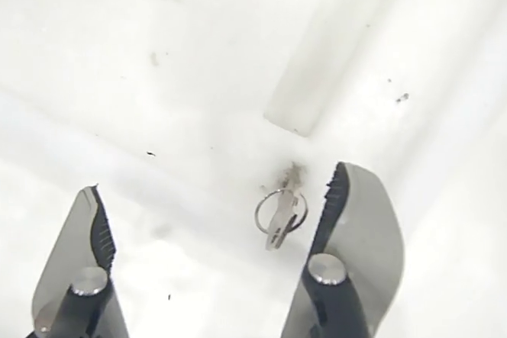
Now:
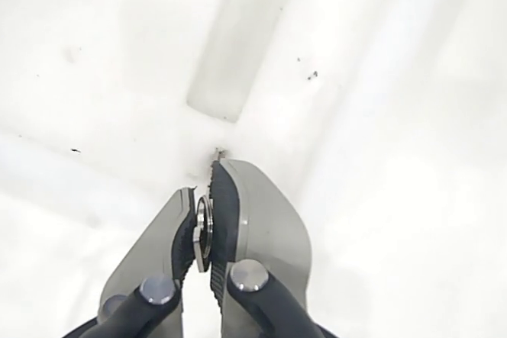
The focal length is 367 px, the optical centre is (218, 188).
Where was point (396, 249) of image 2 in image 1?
[450, 282]
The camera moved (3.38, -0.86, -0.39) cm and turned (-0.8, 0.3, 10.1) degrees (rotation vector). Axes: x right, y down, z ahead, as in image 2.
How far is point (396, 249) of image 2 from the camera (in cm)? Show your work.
Same point in image 1: (450, 282)
Lens distortion: too large to triangulate
Depth ~ 19.6 cm
